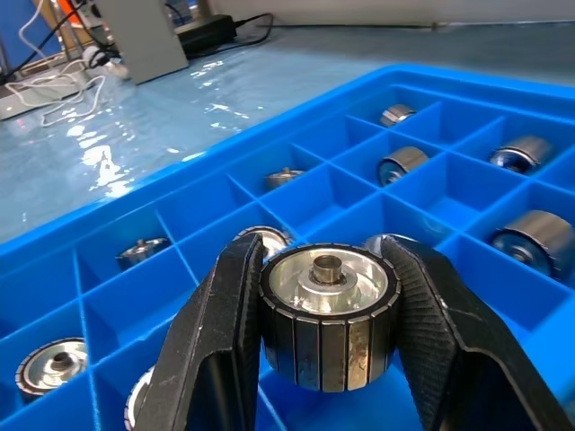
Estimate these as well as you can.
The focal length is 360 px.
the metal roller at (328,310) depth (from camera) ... 7.5 centimetres.
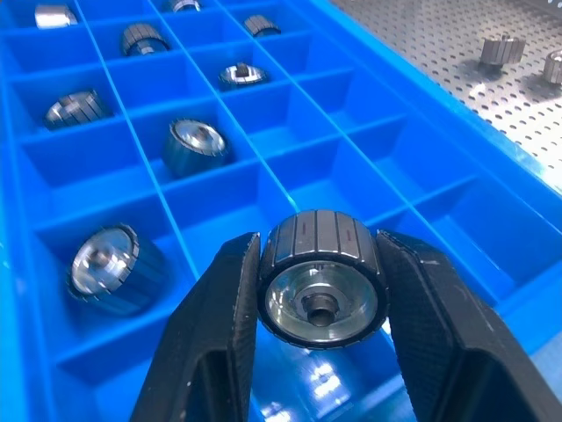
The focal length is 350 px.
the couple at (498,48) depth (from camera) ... 33.7 centimetres.
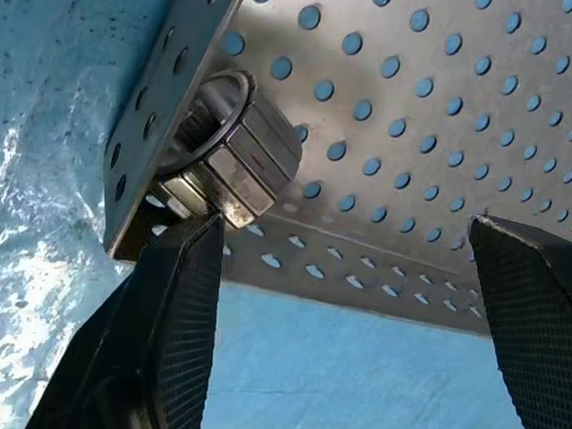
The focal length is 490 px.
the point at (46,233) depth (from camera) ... 13.9 centimetres.
